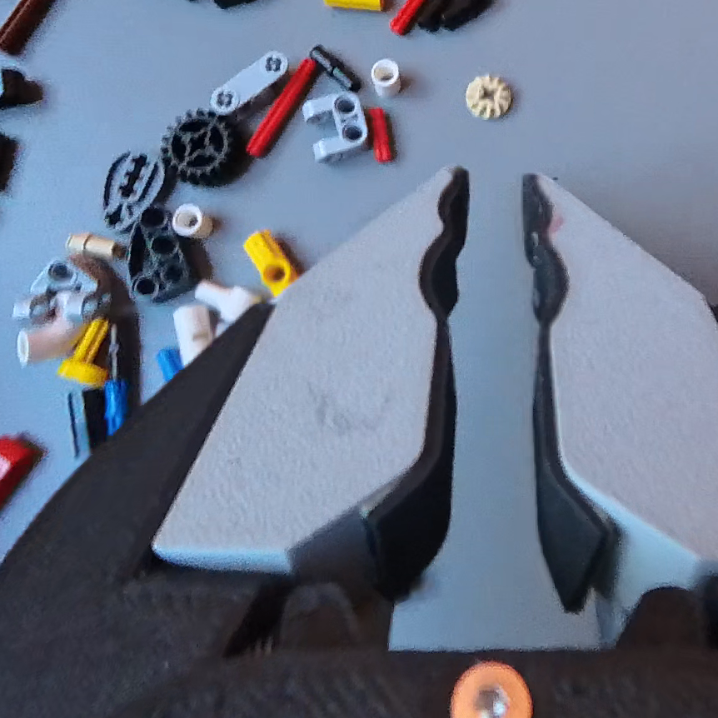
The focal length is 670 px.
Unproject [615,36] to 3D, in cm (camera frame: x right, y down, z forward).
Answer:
(7.4, -9.4, 17.1)

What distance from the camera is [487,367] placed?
6.96 inches

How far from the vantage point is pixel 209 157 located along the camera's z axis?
183 mm

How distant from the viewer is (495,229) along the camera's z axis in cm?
17.7

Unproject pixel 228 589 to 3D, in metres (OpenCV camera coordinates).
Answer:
(-0.010, 0.020, 0.070)

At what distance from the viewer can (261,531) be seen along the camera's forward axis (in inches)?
2.89

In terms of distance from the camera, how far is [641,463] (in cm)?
7.1

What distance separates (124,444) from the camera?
0.08 metres

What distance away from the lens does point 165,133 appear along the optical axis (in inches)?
7.58

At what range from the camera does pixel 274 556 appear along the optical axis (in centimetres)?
7.1

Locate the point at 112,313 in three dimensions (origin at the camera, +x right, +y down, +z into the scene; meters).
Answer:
(-0.061, -0.015, 0.192)

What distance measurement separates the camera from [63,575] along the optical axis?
7.4cm
